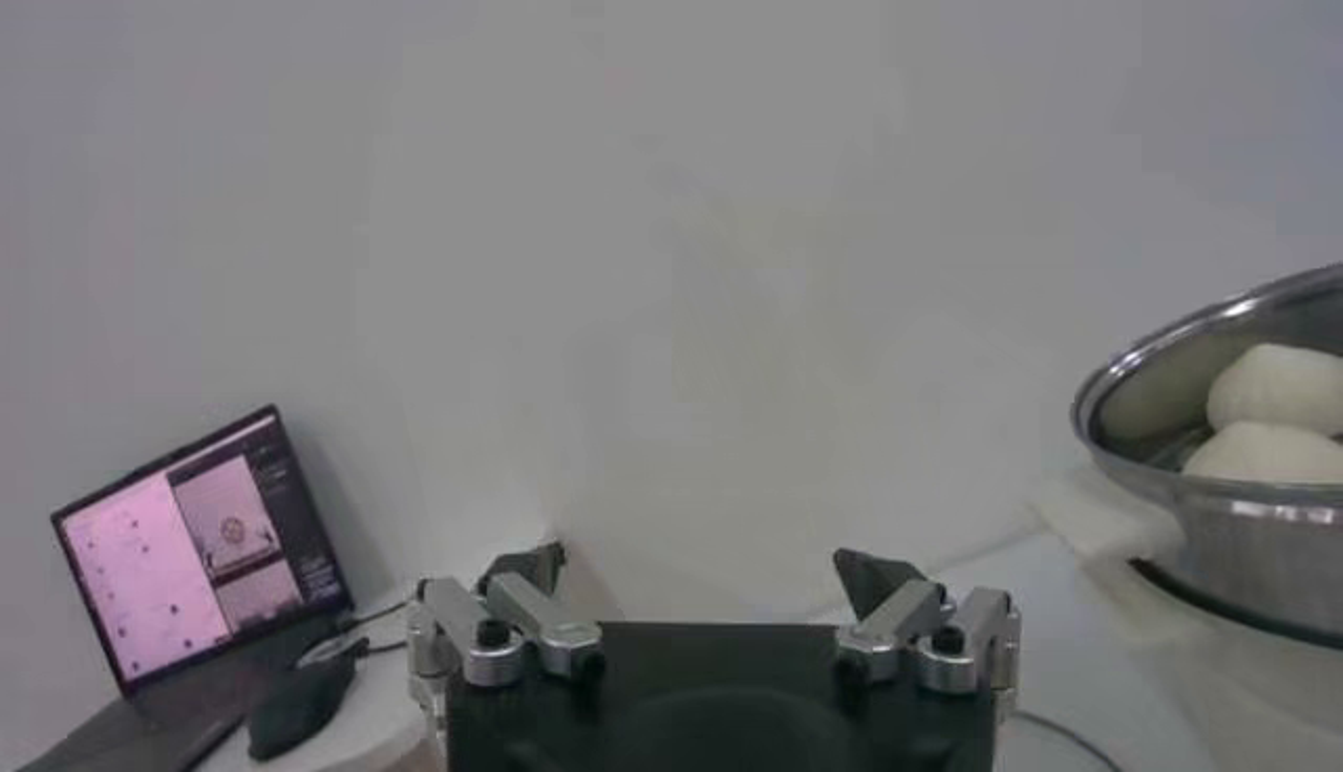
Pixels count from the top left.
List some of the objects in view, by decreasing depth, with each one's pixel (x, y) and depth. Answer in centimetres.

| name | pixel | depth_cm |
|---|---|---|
| black laptop | [202, 573] | 82.0 |
| black computer mouse | [307, 699] | 52.4 |
| white steamed bun | [1270, 382] | 40.7 |
| white steamed bun | [1245, 452] | 33.8 |
| metal steamer pot | [1268, 556] | 28.3 |

